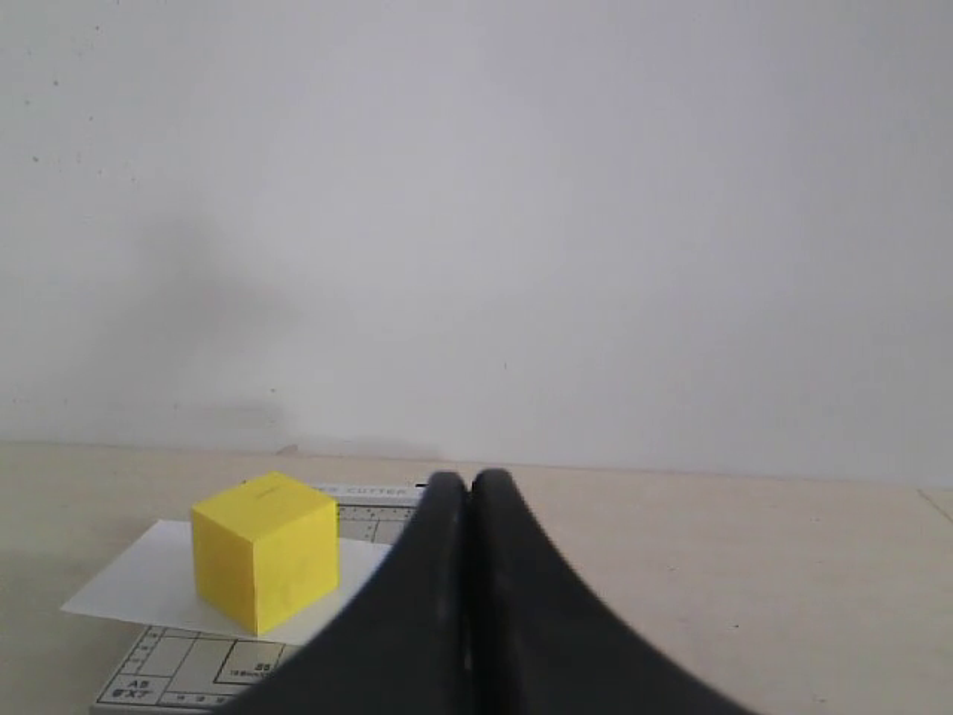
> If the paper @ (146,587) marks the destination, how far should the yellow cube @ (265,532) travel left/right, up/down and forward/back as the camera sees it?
8.8 cm to the left; 4.8 cm down; 5.2 cm forward
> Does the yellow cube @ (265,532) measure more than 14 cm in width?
No
